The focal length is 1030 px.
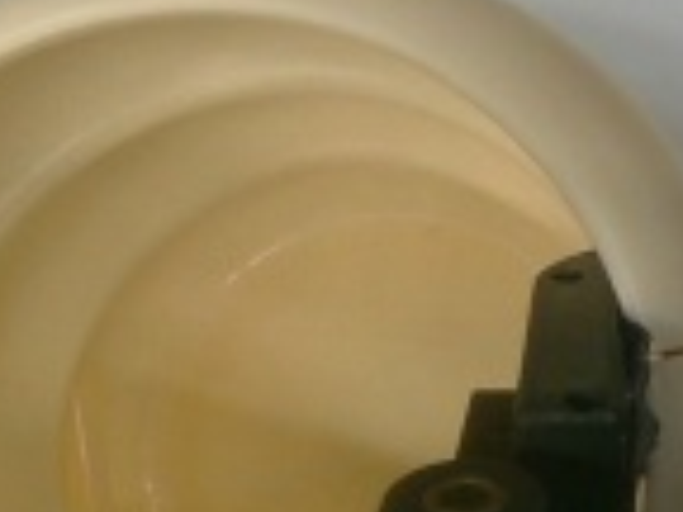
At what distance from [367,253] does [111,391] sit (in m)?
0.047

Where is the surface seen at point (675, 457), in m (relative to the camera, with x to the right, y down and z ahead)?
(0.029, 0.018, 0.087)

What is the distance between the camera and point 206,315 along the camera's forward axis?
0.598 ft

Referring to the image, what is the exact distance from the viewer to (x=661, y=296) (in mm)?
89

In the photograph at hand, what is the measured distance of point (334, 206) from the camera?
174 mm

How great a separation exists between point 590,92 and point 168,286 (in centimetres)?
10.1

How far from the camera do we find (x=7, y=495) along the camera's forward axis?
168 mm

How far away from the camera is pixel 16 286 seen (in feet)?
0.520

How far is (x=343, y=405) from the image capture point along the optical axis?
7.17 inches

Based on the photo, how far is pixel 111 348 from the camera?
179 millimetres

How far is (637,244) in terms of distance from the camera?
9.0 cm

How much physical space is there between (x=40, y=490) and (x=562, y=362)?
0.115 meters

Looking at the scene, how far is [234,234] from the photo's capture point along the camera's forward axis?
17.7 centimetres

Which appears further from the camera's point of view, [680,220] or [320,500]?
[320,500]

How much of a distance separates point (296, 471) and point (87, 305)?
4.4 centimetres

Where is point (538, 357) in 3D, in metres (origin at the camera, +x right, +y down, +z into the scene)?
(0.016, 0.008, 0.083)

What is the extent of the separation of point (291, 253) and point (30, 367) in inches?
1.67

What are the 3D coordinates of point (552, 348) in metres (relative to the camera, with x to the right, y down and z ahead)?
(0.017, 0.008, 0.084)

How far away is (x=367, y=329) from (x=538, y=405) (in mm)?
104
